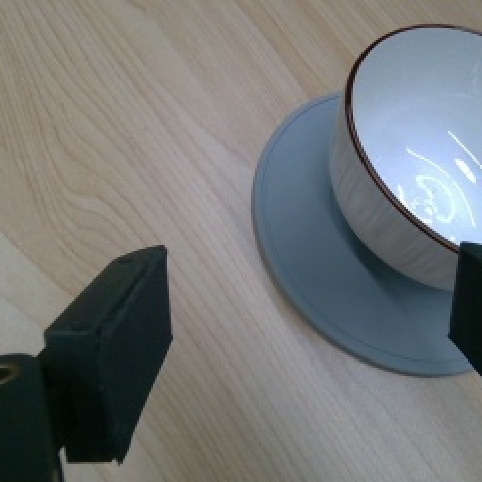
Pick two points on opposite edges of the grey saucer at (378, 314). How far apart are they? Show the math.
Real size: about 13.3 cm
Edges: (273, 132), (411, 373)
Apparent size = sqrt((411 - 273)^2 + (373 - 132)^2) = 278 px
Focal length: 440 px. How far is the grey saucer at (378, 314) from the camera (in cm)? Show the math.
Distance = focal length * real size / apparent size = 440 * 13.3 / 278 = 21.1 cm
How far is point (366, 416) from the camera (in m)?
0.181
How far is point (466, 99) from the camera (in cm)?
19.0
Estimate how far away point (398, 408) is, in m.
0.186
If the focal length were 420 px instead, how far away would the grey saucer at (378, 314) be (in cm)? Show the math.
Distance = focal length * real size / apparent size = 420 * 13.3 / 278 = 20.1 cm
